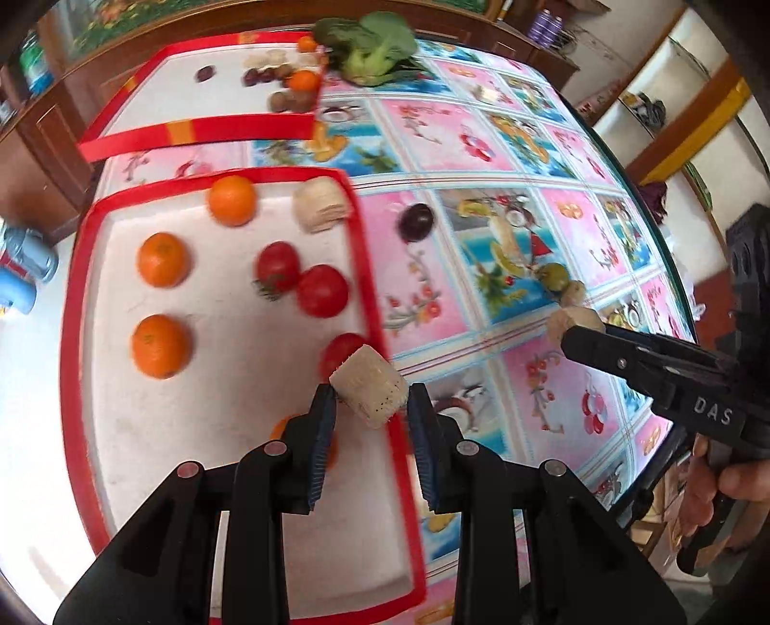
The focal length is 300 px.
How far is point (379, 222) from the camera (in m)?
0.220
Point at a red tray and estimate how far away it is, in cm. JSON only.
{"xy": [241, 127], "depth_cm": 20.5}
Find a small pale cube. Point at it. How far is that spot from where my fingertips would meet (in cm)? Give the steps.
Where the fingertips would meet: at (369, 392), depth ≈ 13.1 cm
Small pale cube: at (367, 382), depth ≈ 11.0 cm
Forward = object depth - fingertip depth = 11.0 - 13.1 = -2.1 cm
Right of the fingertips ≈ -0.1 cm
Down from the fingertips ≈ -0.9 cm
Distance = √(forward² + right² + down²) = √((-2.1)² + (-0.1)² + (-0.9)²) = 2.3 cm
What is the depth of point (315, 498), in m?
0.071
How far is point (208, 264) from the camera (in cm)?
17.6
